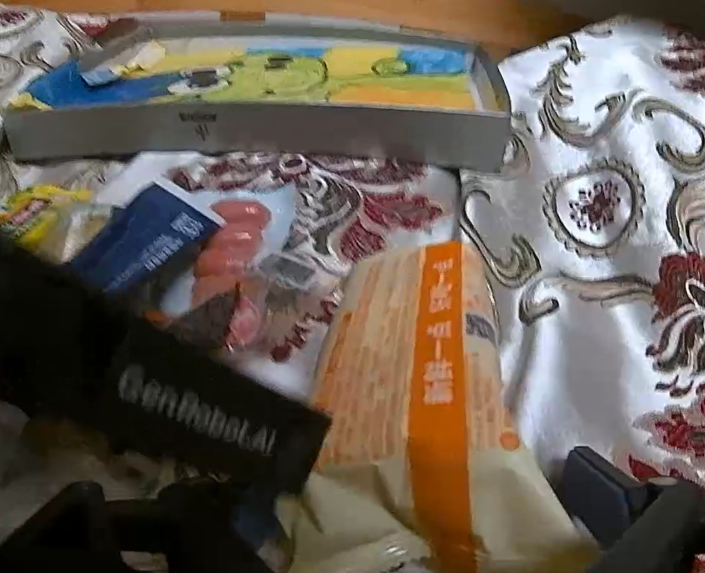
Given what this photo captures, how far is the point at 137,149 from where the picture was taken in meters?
0.317

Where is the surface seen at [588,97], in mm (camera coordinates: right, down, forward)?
(166, -141, 340)

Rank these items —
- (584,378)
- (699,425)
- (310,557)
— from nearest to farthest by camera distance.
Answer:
(310,557), (699,425), (584,378)

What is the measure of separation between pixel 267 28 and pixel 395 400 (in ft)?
1.574

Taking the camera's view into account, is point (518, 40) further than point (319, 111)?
Yes

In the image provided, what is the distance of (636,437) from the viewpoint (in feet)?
0.522

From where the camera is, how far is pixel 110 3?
0.478m

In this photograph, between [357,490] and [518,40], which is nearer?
[357,490]

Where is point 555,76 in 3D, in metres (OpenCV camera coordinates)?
(0.154, -0.170, 0.375)

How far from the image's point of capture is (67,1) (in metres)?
0.471

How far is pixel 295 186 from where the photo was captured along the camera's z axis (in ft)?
0.927

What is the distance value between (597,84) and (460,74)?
15.2cm

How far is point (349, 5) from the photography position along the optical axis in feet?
1.599

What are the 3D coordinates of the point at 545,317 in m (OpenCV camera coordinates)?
(0.080, 0.012, 0.212)

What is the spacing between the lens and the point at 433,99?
40.0 centimetres

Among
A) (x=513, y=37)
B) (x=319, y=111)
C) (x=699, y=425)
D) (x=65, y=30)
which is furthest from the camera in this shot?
(x=513, y=37)

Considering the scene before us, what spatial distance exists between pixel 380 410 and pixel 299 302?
12.1 cm

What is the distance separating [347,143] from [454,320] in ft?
0.592

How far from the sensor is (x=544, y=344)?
7.83 inches

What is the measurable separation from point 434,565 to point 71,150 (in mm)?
344

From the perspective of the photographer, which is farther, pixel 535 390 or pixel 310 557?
pixel 535 390

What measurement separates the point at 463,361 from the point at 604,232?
17.2 centimetres

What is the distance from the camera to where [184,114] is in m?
0.295
